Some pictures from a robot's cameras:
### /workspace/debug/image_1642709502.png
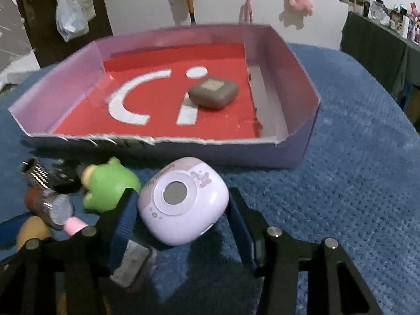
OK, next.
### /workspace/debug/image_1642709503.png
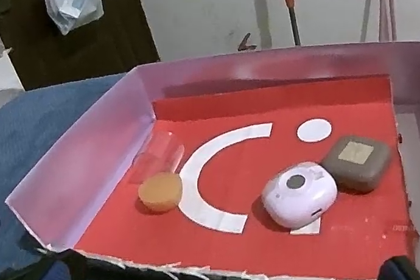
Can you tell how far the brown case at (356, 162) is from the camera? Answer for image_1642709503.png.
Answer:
~26.3 cm
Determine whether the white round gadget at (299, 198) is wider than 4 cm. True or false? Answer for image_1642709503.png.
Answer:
true
